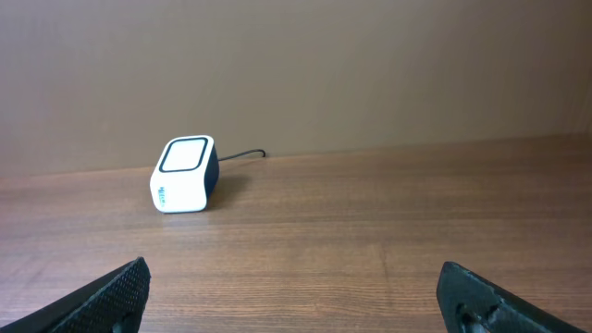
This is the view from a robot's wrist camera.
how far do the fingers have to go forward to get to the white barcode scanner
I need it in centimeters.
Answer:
34.0cm.
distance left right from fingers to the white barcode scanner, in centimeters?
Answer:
Something like 17.2cm to the left.
